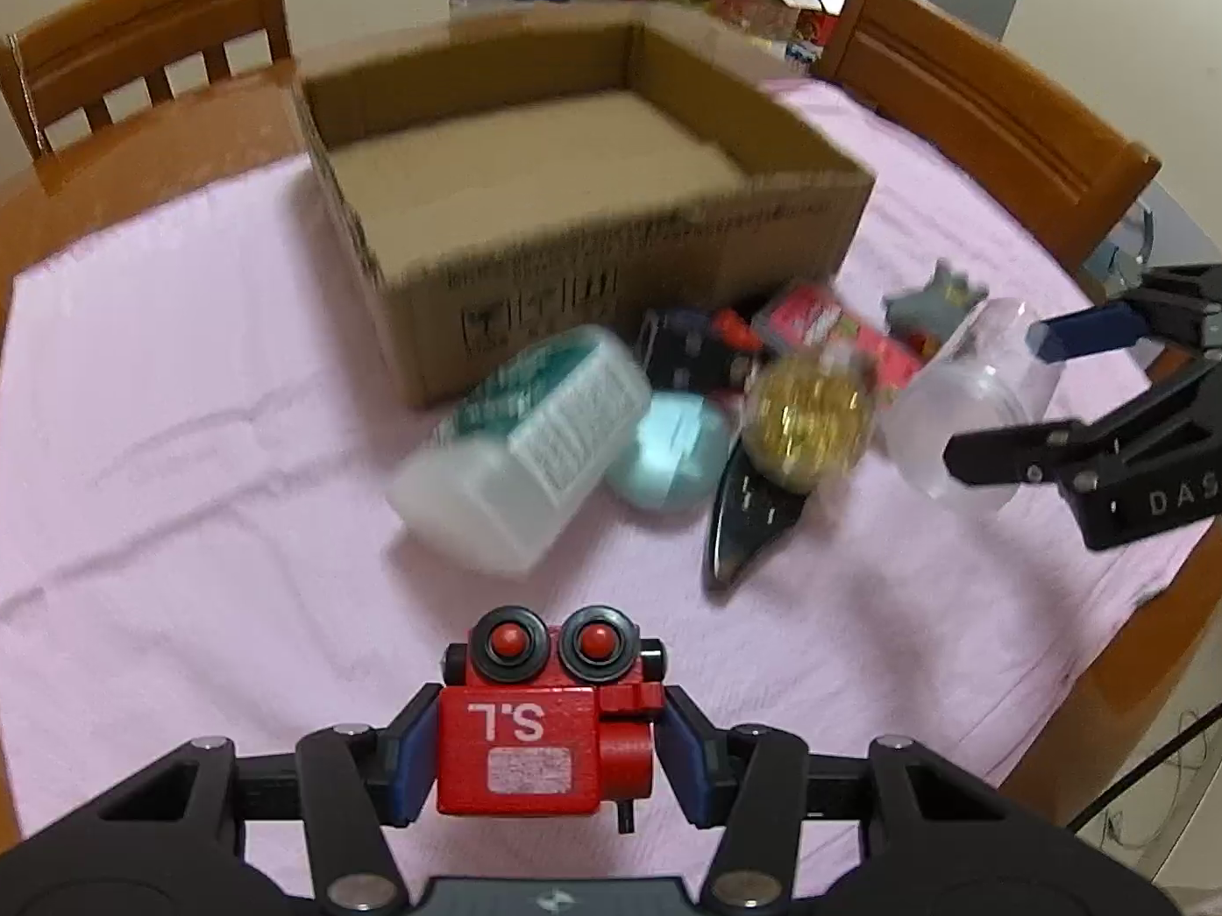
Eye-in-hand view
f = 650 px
To get to the red toy engine seen at column 544, row 713, what vertical direction in the photo does the cardboard box seen at column 529, row 174 need to move in? -> Down.
Depth from the camera, the cardboard box seen at column 529, row 174 as reference: is the red toy engine seen at column 544, row 713 closer or farther? -> Closer.
Is the red toy engine seen at column 544, row 713 wider than 3 in across? Reply YES or NO. -> NO.
